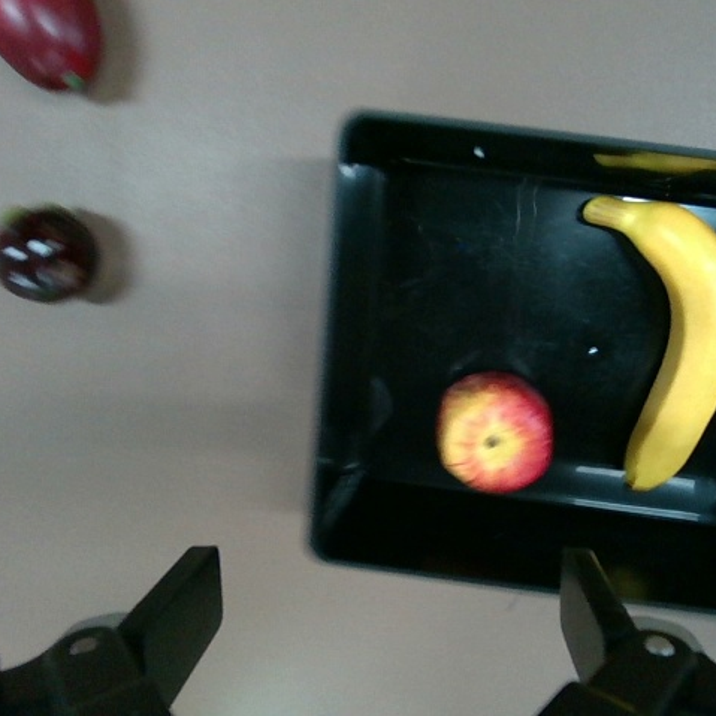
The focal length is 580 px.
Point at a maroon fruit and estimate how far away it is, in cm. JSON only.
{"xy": [42, 253], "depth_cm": 34.8}
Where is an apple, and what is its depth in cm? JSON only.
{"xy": [497, 432], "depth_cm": 33.8}
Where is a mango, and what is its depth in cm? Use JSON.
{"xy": [50, 35], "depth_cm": 32.1}
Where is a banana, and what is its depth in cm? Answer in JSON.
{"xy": [692, 343], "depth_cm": 33.6}
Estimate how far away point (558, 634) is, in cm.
44.0
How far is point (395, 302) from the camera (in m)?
0.387
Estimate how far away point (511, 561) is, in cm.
34.7
